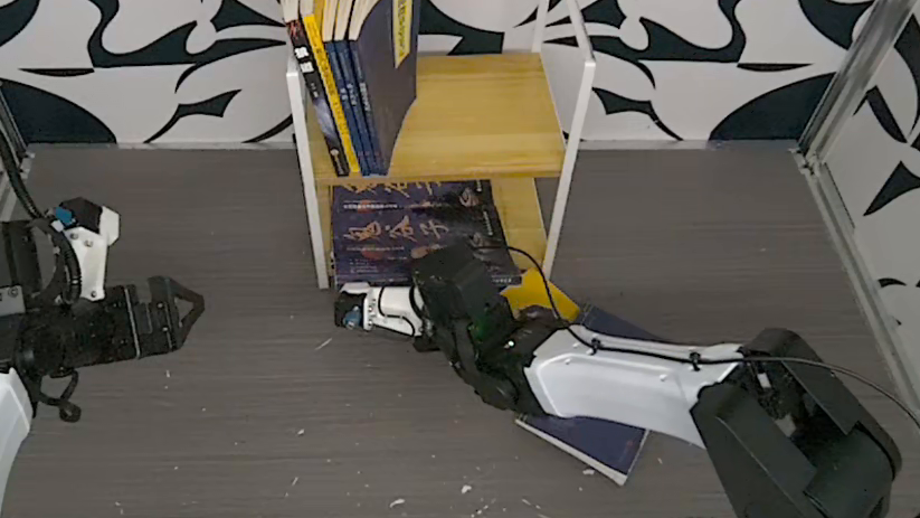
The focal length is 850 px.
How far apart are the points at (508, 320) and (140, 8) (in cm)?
66.8
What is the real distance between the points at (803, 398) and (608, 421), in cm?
14.1
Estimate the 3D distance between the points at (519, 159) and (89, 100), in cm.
64.8
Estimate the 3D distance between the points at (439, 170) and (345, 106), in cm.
14.5
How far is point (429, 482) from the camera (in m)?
0.917
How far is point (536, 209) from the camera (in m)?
1.124
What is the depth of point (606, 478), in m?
0.908
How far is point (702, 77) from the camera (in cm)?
120.1
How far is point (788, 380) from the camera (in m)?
0.564
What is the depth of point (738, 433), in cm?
51.1
